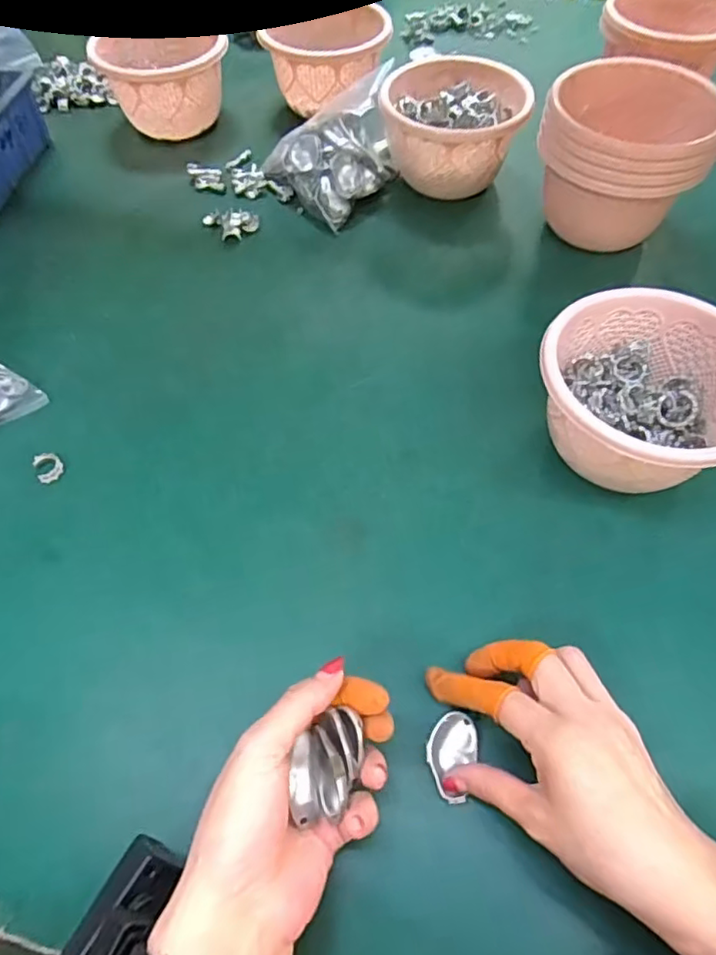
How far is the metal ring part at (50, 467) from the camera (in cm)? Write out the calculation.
Endpoints: (32, 467), (64, 467)
True size ≈ 2.5 cm
Apparent size = 64 − 32 = 32 px
Focal length ≈ 590 px
Distance = focal length × true size ÷ apparent size = 590 × 2.5 ÷ 32 = 46.1 cm
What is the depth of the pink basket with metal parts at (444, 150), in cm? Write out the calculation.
Endpoints: (379, 103), (534, 103)
True size ≈ 16.3 cm
Apparent size = 534 − 379 = 155 px
Distance = focal length × true size ÷ apparent size = 590 × 16.3 ÷ 155 = 62.0 cm
